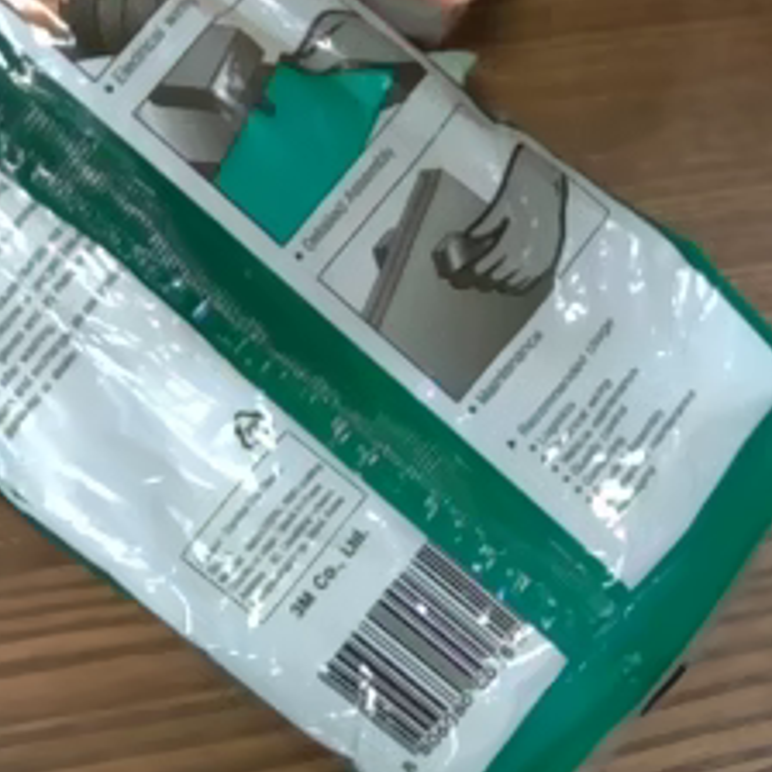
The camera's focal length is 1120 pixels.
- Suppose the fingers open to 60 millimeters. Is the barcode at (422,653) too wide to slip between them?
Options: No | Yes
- No
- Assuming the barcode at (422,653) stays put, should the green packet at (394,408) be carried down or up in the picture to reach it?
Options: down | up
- down
